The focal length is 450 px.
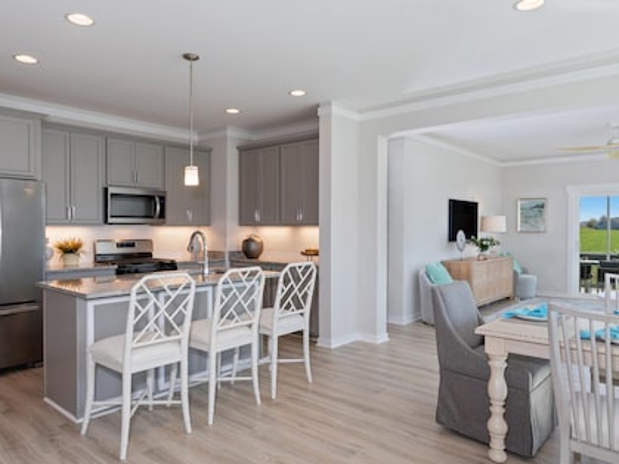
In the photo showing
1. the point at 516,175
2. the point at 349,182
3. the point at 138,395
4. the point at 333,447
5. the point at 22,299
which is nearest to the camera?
the point at 333,447

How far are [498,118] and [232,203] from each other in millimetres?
3502

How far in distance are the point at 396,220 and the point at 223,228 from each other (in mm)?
2415

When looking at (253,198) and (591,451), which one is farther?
(253,198)

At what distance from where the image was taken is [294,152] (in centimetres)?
559

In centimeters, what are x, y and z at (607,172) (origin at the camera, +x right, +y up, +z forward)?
(530, 106, 803)

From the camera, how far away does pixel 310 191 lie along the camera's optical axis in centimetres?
544

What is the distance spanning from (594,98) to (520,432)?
2.72 meters

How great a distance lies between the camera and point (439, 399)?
9.70 feet

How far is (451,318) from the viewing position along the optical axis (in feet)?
9.58

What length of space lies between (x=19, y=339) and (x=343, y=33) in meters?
3.85

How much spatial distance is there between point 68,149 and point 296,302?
3.05 meters

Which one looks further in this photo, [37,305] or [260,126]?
[260,126]

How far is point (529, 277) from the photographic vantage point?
812 cm

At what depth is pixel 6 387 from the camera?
145 inches

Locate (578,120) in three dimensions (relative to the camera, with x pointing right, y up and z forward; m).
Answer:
(3.34, 1.39, 5.62)

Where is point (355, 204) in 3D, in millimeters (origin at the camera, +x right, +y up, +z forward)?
(530, 316, 5219)

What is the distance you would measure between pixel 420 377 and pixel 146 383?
229cm

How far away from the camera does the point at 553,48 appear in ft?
11.2

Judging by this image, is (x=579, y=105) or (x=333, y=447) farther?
(x=579, y=105)

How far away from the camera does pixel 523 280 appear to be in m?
8.07

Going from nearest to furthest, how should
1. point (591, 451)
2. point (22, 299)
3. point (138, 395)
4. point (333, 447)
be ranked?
point (591, 451) → point (333, 447) → point (138, 395) → point (22, 299)

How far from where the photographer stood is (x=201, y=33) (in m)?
3.17
